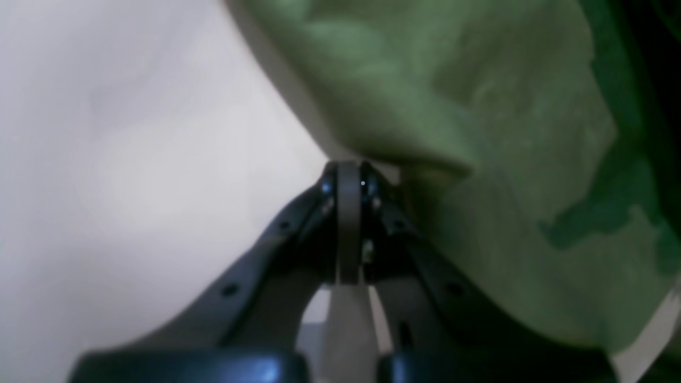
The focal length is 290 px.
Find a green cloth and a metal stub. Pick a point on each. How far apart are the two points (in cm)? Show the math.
Green cloth: at (457, 91), depth ≈ 14.1 cm
Metal stub: at (348, 194), depth ≈ 9.8 cm
Gap in the image plane ≈ 7.4 cm
Depth gap = 14.1 - 9.8 = 4.3 cm
Distance = sqrt(gap in the image plane^2 + depth gap^2) = sqrt(7.4^2 + 4.3^2) = 8.6 cm
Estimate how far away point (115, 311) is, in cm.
11.0
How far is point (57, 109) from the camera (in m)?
0.103
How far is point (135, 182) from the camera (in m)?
0.110
